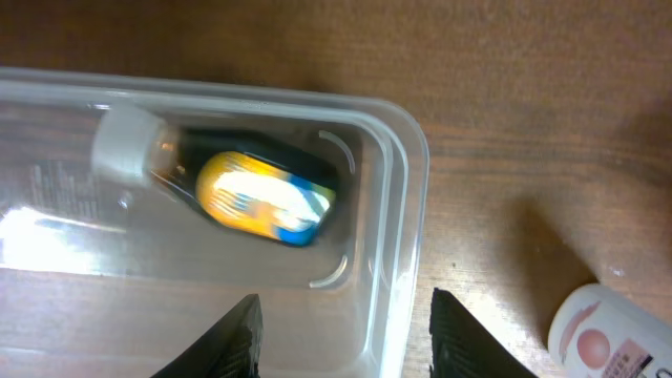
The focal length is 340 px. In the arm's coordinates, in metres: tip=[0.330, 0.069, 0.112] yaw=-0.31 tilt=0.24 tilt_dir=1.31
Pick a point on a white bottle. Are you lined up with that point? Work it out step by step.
White bottle: at (610, 341)
Spot straight below the gripper: (336, 206)
Error right in the image ≈ 0.151 m
Error up in the image ≈ -0.065 m
Image right, in the arm's axes = (cos(yaw), sin(yaw)) = (cos(-0.31), sin(-0.31)) = (0.952, -0.305)
Image up, in the arm's axes = (-sin(yaw), cos(yaw)) = (0.305, 0.952)
Move = error right × image right + error up × image up = 0.151 × (0.952, -0.305) + (-0.065) × (0.305, 0.952) = (0.124, -0.108) m
Goal = tip + move = (0.330, 0.069) + (0.124, -0.108) = (0.454, -0.039) m
Length of the move = √(0.124² + (-0.108)²) = 0.164 m
Lined up (within 0.02 m)? 0.164 ≥ 0.02, so no
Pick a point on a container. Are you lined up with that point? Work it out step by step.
Container: at (124, 274)
Spot straight below the gripper: (336, 206)
Error right in the image ≈ -0.142 m
Error up in the image ≈ -0.050 m
Image right, in the arm's axes = (cos(yaw), sin(yaw)) = (cos(-0.31), sin(-0.31)) = (0.952, -0.305)
Image up, in the arm's axes = (-sin(yaw), cos(yaw)) = (0.305, 0.952)
Move = error right × image right + error up × image up = -0.142 × (0.952, -0.305) + (-0.050) × (0.305, 0.952) = (-0.150, -0.004) m
Goal = tip + move = (0.330, 0.069) + (-0.150, -0.004) = (0.180, 0.065) m
Length of the move = √((-0.150)² + (-0.004)²) = 0.150 m
Lined up (within 0.02 m)? 0.150 ≥ 0.02, so no
